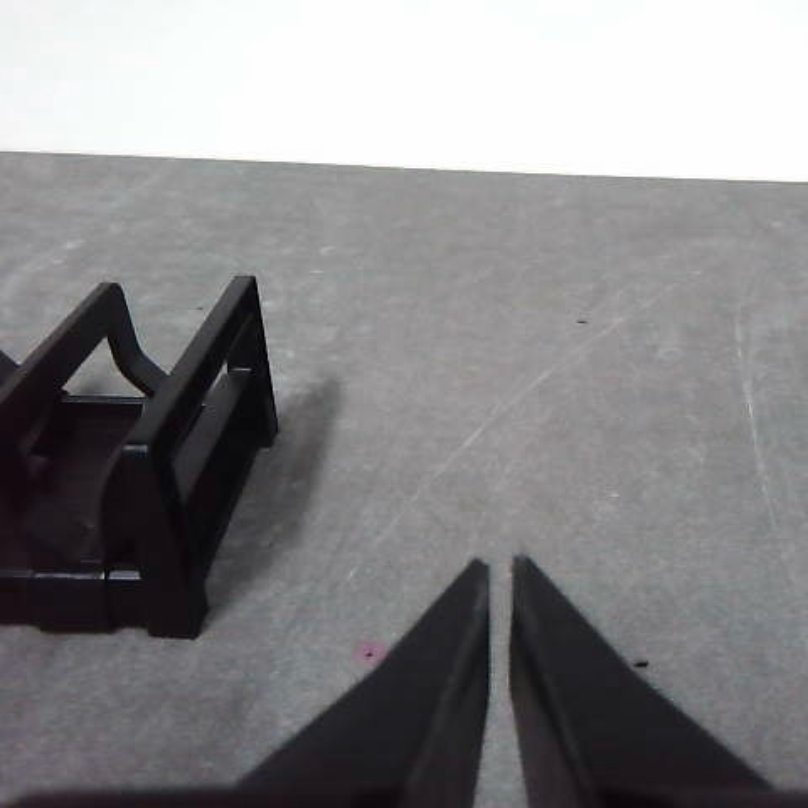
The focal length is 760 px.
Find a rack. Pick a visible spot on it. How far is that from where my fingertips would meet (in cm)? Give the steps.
Where the fingertips would meet: at (504, 583), depth ≈ 12.3 cm
Rack: at (133, 487), depth ≈ 21.9 cm
Forward = object depth - fingertip depth = 21.9 - 12.3 = 9.6 cm
Right of the fingertips ≈ -10.6 cm
Down from the fingertips ≈ -0.5 cm
Straight-line distance = sqrt(forward^2 + right^2 + down^2) = sqrt(9.6^2 + (-10.6)^2 + (-0.5)^2) = 14.3 cm
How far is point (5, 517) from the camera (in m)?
0.231
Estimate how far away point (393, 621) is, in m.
0.263
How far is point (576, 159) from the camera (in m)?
0.693
